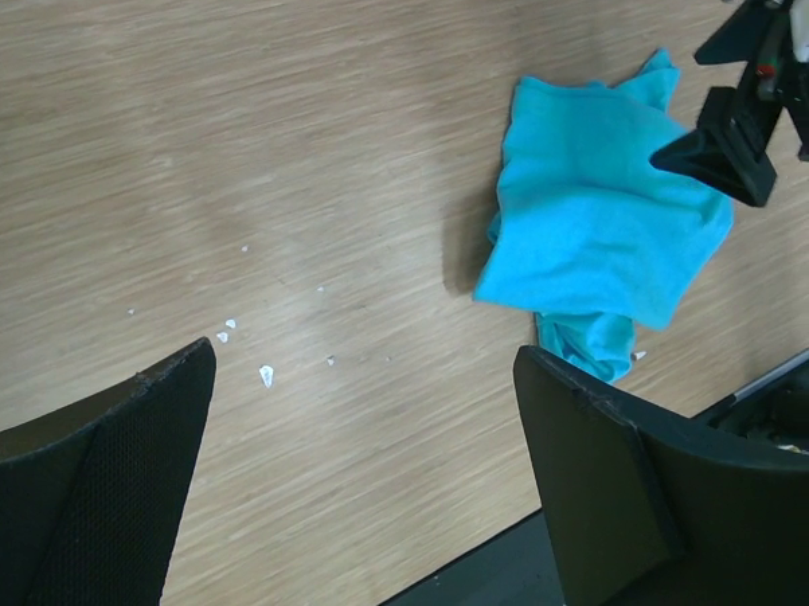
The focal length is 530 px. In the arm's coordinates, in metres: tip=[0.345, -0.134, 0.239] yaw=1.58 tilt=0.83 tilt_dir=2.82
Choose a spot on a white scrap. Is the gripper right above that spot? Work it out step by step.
White scrap: pixel (266, 371)
Going straight down, the gripper lands at: (258, 280)
Gap right in the image ≈ 0.003 m
Gap up in the image ≈ -0.065 m
Image right, in the arm's axes = (cos(yaw), sin(yaw)) = (cos(1.58), sin(1.58)) = (-0.009, 1.000)
Image up, in the arm's axes = (-sin(yaw), cos(yaw)) = (-1.000, -0.009)
Move = gap right × image right + gap up × image up = 0.003 × (-0.009, 1.000) + (-0.065) × (-1.000, -0.009) = (0.065, 0.004) m
Target = tip + move = (0.345, -0.134) + (0.065, 0.004) = (0.410, -0.130) m
Distance to move = √(0.065² + 0.004²) = 0.065 m
Lined up (within 0.02 m)? 0.065 ≥ 0.02, so no
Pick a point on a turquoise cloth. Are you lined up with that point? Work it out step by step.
Turquoise cloth: pixel (604, 237)
Going straight down, the gripper lands at: (258, 280)
Gap right in the image ≈ 0.246 m
Gap up in the image ≈ 0.029 m
Image right, in the arm's axes = (cos(yaw), sin(yaw)) = (cos(1.58), sin(1.58)) = (-0.009, 1.000)
Image up, in the arm's axes = (-sin(yaw), cos(yaw)) = (-1.000, -0.009)
Move = gap right × image right + gap up × image up = 0.246 × (-0.009, 1.000) + 0.029 × (-1.000, -0.009) = (-0.031, 0.246) m
Target = tip + move = (0.345, -0.134) + (-0.031, 0.246) = (0.314, 0.112) m
Distance to move = √((-0.031)² + 0.246²) = 0.248 m
Lined up (within 0.02 m)? 0.248 ≥ 0.02, so no
